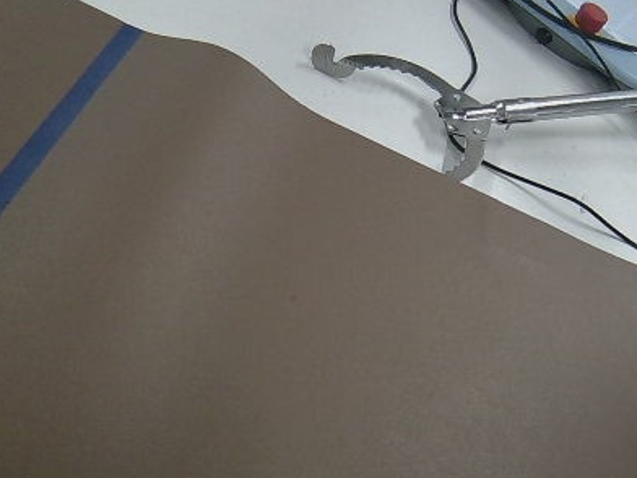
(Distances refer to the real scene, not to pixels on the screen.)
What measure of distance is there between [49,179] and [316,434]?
147mm

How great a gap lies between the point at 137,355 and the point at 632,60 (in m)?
0.612

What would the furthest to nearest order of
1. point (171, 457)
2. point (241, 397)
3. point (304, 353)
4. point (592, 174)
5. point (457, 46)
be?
point (457, 46) > point (592, 174) > point (304, 353) > point (241, 397) > point (171, 457)

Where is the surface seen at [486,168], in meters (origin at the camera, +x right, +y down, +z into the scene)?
(0.132, -0.056, 0.590)

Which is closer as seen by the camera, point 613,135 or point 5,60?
point 5,60

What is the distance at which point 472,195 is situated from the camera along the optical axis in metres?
0.397

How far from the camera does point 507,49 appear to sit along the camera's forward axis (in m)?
0.710

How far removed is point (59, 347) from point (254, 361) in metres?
0.070

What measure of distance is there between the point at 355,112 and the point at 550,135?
7.40 inches

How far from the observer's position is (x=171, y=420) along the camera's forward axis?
0.266 metres

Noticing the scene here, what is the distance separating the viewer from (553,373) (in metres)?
0.340

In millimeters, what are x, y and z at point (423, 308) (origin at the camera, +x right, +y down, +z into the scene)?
(47, 31, 338)

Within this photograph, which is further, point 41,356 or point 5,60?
point 5,60

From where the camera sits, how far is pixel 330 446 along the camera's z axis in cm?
28.0

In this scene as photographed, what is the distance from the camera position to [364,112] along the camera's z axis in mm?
578

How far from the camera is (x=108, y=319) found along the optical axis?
0.928ft

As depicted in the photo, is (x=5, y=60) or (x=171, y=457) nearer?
(x=171, y=457)

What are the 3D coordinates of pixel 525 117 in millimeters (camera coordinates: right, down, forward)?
(167, -98, 607)

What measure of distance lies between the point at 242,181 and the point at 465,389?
0.136 m

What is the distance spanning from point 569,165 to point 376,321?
0.375m

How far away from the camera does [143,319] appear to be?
28.8cm

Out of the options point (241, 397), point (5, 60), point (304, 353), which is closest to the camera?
point (241, 397)

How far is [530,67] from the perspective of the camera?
0.705 metres
